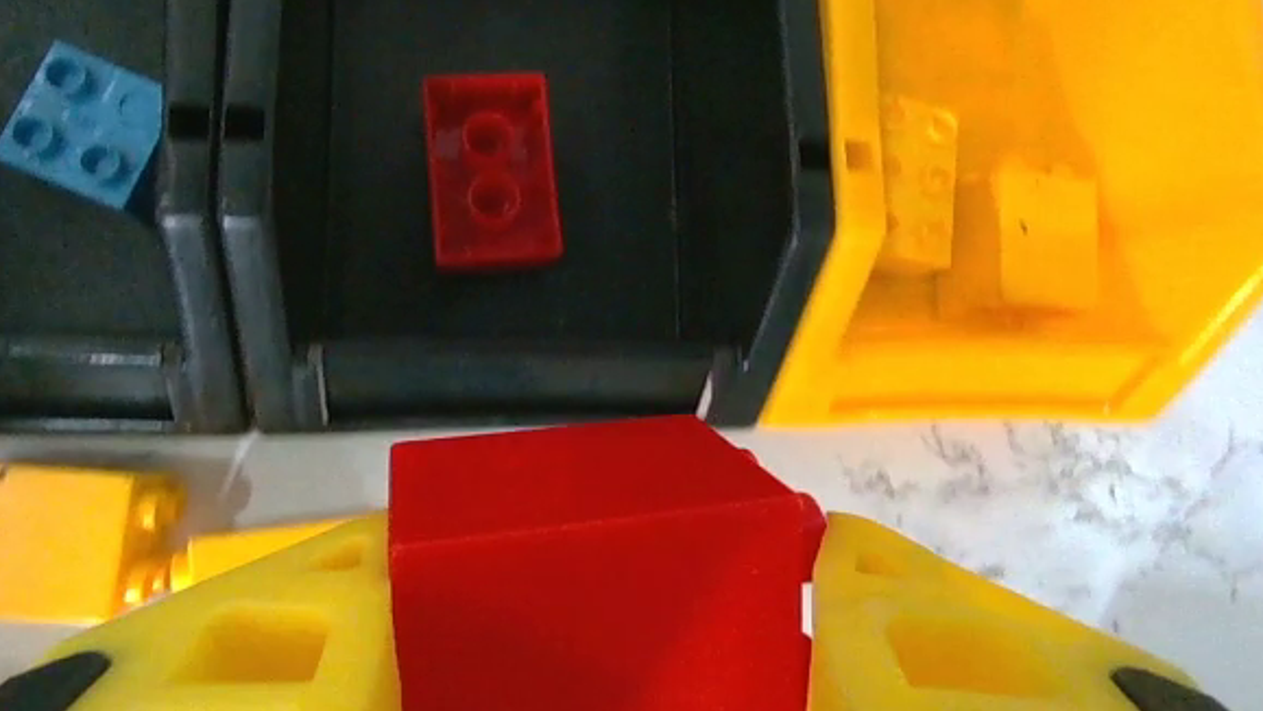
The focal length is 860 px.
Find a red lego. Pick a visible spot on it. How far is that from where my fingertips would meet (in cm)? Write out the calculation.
Where the fingertips would meet: pixel (607, 572), depth ≈ 9.5 cm
Red lego: pixel (605, 648), depth ≈ 7.4 cm
Ahead = object depth - fingertip depth = 7.4 - 9.5 = -2.1 cm
Right of the fingertips ≈ 0.0 cm
Down from the fingertips ≈ 0.0 cm
Distance = √(ahead² + right² + down²) = √((-2.1)² + 0.0² + 0.0²) = 2.1 cm
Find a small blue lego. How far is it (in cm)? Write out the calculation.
Location: (81, 134)
Edges: (63, 186), (114, 66)
Apparent size = √((114 - 63)² + (186 - 66)²) = 130 px
Real size ≈ 3.2 cm
Distance = focal length × real size / apparent size = 860 × 3.2 / 130 = 21.2 cm
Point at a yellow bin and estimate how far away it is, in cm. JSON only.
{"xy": [1065, 169], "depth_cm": 24.8}
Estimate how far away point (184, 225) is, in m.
0.154
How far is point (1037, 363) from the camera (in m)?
0.223
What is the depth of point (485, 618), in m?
0.074
